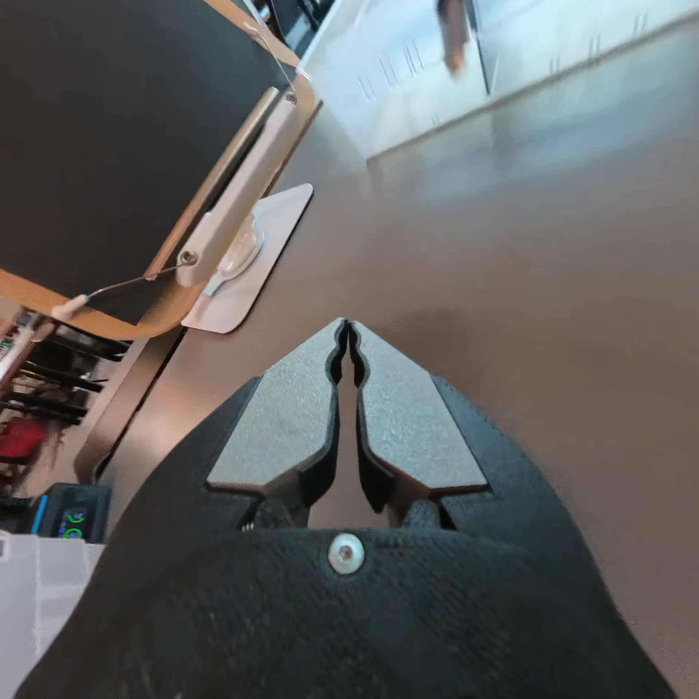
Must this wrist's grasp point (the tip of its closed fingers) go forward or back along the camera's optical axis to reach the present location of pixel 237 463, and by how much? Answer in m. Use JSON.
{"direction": "back", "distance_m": 0.083}

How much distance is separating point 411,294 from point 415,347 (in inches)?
1.73

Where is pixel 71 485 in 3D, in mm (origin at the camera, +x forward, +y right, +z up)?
(293, -278, -136)

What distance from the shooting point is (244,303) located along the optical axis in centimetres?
33.7

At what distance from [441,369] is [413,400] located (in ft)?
0.306

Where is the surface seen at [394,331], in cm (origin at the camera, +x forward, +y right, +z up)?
(20.5, 3.1, 1.2)

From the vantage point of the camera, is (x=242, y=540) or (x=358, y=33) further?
(x=358, y=33)

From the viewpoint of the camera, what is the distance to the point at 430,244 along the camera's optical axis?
0.222 metres

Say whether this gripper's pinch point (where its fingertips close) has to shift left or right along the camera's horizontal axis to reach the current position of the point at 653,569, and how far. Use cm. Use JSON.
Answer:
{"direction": "right", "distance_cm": 10.2}

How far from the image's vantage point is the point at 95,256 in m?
0.209

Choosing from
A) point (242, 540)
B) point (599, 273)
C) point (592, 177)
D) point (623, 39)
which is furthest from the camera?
point (623, 39)

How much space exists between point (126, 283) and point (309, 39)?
3.077 meters

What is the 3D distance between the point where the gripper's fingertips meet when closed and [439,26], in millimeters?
241

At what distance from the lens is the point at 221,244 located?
0.817ft

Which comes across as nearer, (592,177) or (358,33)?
(592,177)

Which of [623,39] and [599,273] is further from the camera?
[623,39]

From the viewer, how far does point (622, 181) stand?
16.3 centimetres

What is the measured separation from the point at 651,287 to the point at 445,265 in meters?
0.105

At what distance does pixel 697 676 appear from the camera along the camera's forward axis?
85 millimetres

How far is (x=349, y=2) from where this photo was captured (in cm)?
31.6

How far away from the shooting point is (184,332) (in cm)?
41.2

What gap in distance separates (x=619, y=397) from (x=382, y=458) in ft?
0.386

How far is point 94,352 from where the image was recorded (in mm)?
1494

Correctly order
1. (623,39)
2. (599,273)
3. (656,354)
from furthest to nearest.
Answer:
(623,39), (599,273), (656,354)

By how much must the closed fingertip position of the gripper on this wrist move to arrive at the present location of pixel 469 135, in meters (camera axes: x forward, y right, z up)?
(0.103, 0.105, 0.171)

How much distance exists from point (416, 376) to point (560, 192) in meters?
0.175

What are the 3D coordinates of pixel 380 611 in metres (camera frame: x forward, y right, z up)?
(0.044, 0.005, -0.039)
